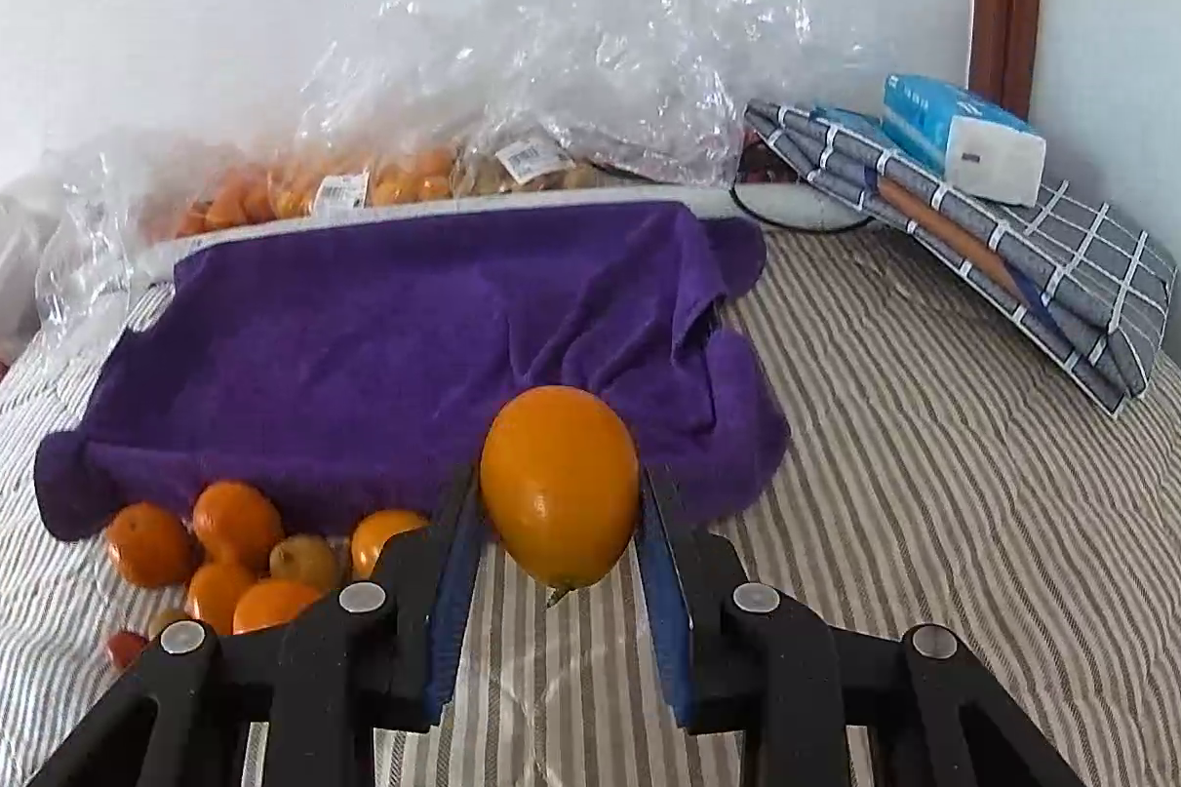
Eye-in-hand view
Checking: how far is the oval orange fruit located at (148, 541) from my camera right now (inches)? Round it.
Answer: 8
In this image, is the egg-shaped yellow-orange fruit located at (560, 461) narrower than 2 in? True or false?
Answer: true
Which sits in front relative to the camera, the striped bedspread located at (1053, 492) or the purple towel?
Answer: striped bedspread
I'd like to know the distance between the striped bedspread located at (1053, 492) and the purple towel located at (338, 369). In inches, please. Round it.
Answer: 15
